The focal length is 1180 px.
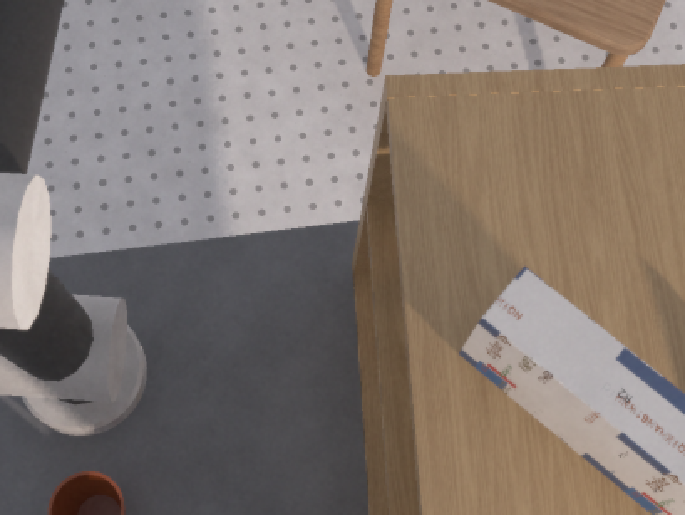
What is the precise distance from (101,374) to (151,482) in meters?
0.183

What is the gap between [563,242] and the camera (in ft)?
2.462

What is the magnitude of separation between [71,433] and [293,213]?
1.029 meters

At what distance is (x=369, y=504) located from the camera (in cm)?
113.0

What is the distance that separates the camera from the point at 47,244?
0.731m

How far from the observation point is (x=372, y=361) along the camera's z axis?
45.79 inches

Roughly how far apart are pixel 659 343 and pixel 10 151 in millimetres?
415

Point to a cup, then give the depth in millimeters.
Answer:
(86, 510), 1123 millimeters

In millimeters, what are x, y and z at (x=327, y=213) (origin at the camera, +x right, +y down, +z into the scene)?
(-27, -78, 2117)

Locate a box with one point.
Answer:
[617, 410]

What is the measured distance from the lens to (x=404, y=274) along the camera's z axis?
0.740 meters

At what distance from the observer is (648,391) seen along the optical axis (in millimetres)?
631

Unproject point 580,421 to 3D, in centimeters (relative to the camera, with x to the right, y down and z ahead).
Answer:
(13.1, 9.0, 65.9)

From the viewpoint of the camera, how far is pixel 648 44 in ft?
7.354

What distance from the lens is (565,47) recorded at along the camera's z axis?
223.2 cm
